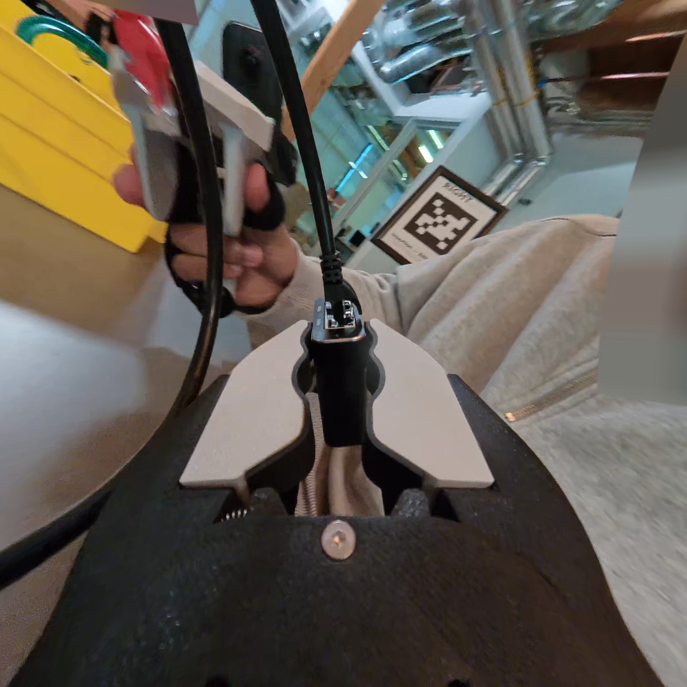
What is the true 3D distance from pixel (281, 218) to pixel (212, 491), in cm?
About 16.8 cm.
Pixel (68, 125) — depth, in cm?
That's 21.4 cm.
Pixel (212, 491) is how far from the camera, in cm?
I'd say 6.2 cm.
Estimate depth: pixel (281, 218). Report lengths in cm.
Pixel (281, 218) sits about 18.6 cm away.
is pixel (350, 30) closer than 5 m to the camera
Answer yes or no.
yes
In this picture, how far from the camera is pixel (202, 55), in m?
That's 4.386 m.
